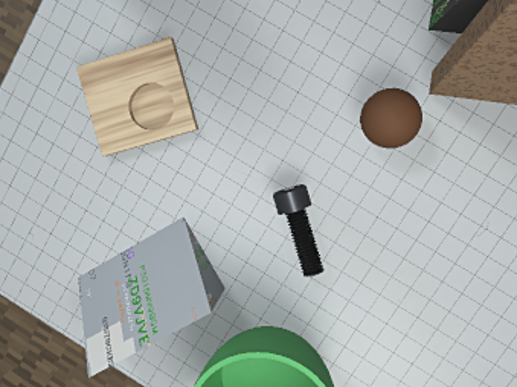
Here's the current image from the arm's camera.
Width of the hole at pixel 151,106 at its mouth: 3.4 centimeters
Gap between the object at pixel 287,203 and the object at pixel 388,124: 5.2 centimeters
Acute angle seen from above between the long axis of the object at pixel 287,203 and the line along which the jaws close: 73°
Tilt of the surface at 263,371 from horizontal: 0°
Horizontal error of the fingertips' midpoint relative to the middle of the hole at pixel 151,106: 12.8 centimeters
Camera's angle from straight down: 8°
